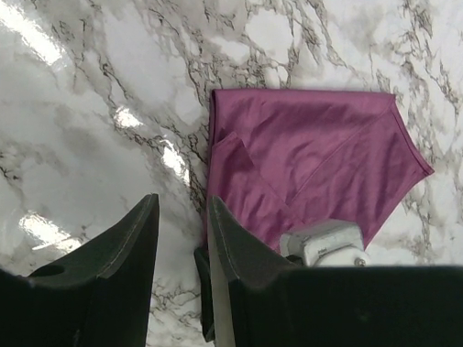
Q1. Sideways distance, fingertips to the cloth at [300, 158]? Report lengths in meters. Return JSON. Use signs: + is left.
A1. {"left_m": -0.11}

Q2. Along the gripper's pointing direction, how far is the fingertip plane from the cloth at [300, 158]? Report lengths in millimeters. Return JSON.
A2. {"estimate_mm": 161}

